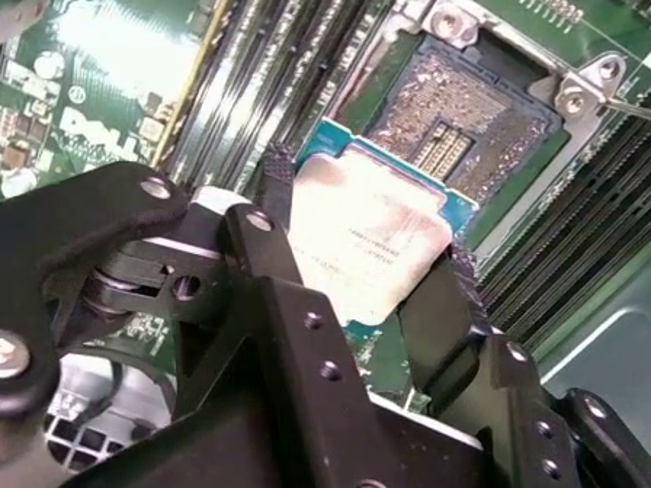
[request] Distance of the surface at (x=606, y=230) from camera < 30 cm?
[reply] yes
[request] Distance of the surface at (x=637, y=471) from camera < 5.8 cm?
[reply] no
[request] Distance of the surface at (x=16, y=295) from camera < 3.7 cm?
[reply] no
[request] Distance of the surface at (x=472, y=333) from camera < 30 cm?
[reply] yes
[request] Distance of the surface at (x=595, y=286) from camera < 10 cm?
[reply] no
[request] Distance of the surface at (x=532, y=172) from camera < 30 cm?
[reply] yes
